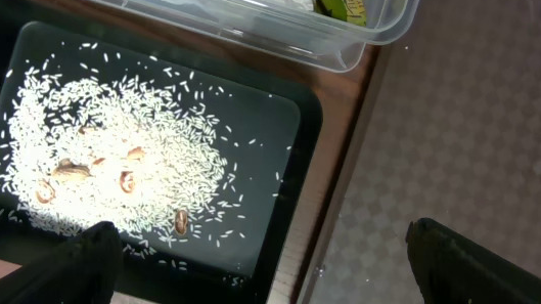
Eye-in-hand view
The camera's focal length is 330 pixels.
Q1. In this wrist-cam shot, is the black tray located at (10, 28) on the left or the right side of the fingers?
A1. left

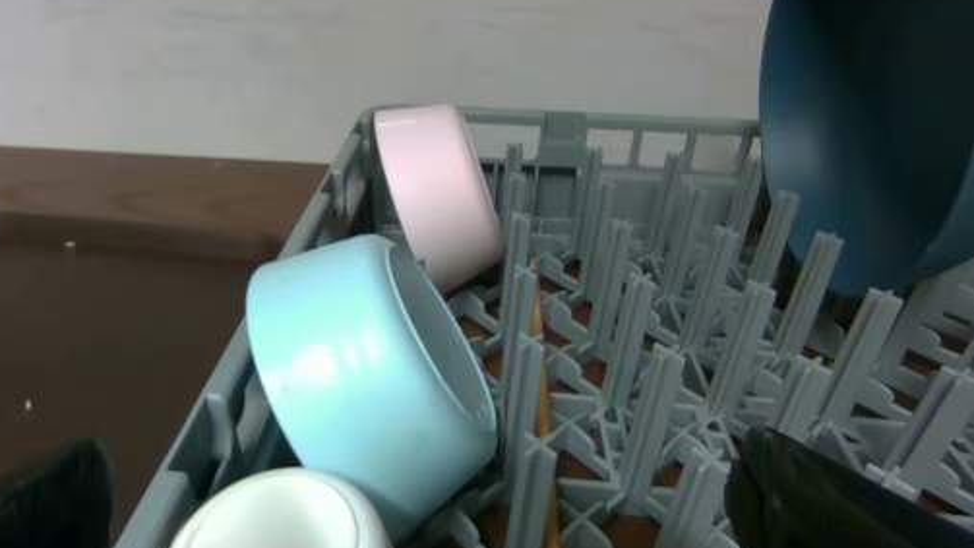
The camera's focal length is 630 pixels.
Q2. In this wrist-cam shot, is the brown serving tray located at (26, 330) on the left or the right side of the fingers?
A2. left

